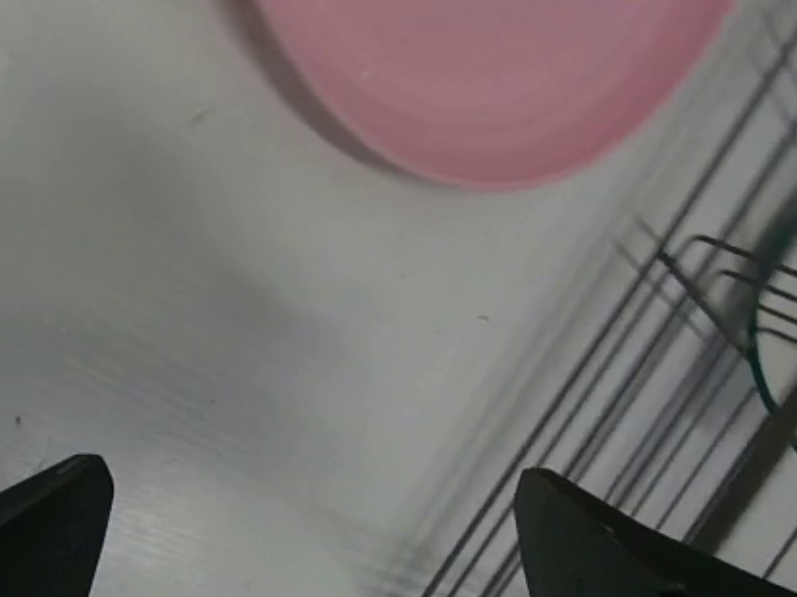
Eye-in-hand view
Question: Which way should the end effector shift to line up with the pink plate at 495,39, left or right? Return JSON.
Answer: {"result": "right"}

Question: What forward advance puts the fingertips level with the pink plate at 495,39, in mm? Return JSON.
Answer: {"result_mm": 157}

